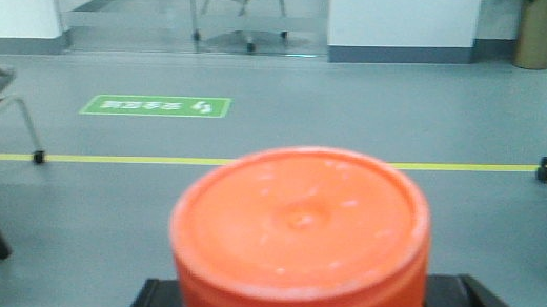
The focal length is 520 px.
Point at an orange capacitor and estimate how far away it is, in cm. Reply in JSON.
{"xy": [300, 244], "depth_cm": 8.4}
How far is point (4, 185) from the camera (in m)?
2.108
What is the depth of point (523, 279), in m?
1.680
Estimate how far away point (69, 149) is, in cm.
238.6
